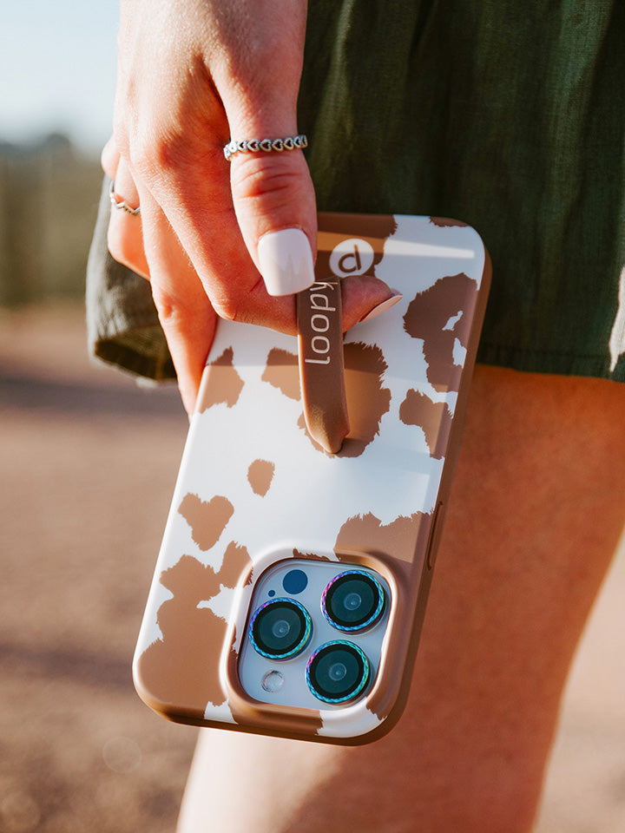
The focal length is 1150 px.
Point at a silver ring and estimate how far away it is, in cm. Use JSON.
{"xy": [264, 145], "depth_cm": 26.5}
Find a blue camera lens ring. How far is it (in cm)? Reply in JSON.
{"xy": [358, 679], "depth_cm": 30.3}
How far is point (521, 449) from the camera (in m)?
0.324
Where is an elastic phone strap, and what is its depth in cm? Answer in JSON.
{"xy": [322, 364], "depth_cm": 31.0}
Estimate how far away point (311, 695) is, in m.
0.307
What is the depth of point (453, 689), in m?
0.335
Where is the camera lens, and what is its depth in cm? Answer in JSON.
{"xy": [280, 628], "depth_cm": 31.8}
